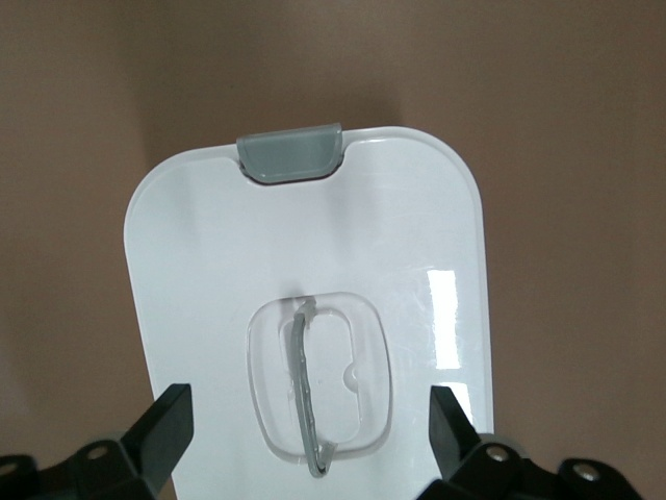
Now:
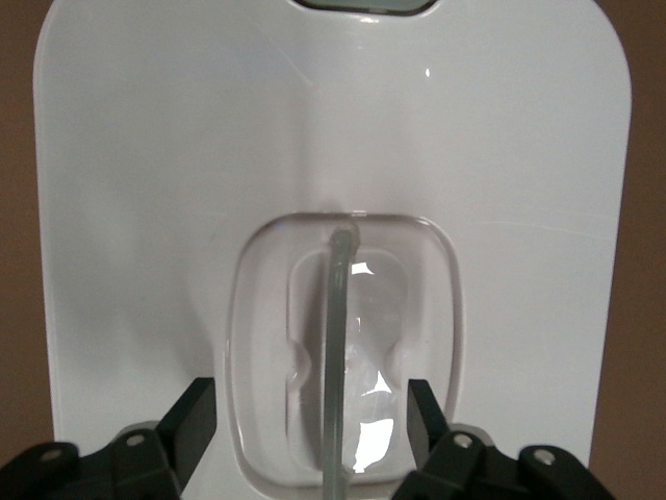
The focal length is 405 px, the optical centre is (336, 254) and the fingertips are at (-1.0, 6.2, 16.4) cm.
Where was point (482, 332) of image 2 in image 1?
[403, 352]
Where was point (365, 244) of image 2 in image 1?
[322, 309]
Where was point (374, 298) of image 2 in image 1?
[333, 340]
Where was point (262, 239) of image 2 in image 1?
[260, 315]
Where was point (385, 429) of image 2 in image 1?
[351, 417]
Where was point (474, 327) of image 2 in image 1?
[398, 349]
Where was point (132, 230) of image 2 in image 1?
[188, 321]
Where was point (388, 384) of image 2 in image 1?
[349, 390]
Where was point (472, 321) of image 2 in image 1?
[396, 346]
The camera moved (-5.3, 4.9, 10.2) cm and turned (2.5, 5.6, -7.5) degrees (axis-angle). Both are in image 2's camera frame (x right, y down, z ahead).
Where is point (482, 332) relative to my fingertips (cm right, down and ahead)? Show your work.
In image 1: (403, 352)
Lens distortion: small
Corrected for the turn = (403, 352) rotated by (-2.5, -5.6, 7.5) degrees = (349, 375)
Disparity in x = 349 - 482 = -133 px
Pixels from centre = 349 - 336 = 13 px
Depth = (focal length * move right - pixels from centre * move ahead) / disparity = (405 * (-5.3) - 13 * 10.2) / (-133) = (-2146.5 - 132.6) / (-133) = -2279.1 / (-133) = 17.1 cm
Right of the camera = (x - centre x) * depth / focal length = (482 - 336) * 17.1 / 405 = 6.2 cm
Down from the camera = (y - centre y) * depth / focal length = (332 - 254) * 17.1 / 405 = 3.3 cm
From the fingertips = (right, down, depth) - fingertips = (6.2, 3.3, 17.1) - (-1.0, 6.2, 16.4) = (7.2, -2.9, 0.7) cm
Between the fingers? no
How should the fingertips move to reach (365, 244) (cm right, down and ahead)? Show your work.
In image 1: (322, 309)
Lens distortion: small
Corrected for the turn = (322, 309) rotated by (-2.5, -5.6, 7.5) degrees = (274, 323)
Disparity in x = 274 - 365 = -91 px
Pixels from centre = 274 - 336 = -62 px
Depth = (focal length * move right - pixels from centre * move ahead) / disparity = (405 * (-5.3) - (-62) * 10.2) / (-91) = (-2146.5 - (-632.4)) / (-91) = -1514.1 / (-91) = 16.6 cm
Right of the camera = (x - centre x) * depth / focal length = (365 - 336) * 16.6 / 405 = 1.2 cm
Down from the camera = (y - centre y) * depth / focal length = (244 - 254) * 16.6 / 405 = -0.4 cm
From the fingertips = (right, down, depth) - fingertips = (1.2, -0.4, 16.6) - (-1.0, 6.2, 16.4) = (2.2, -6.6, 0.2) cm
Between the fingers? no
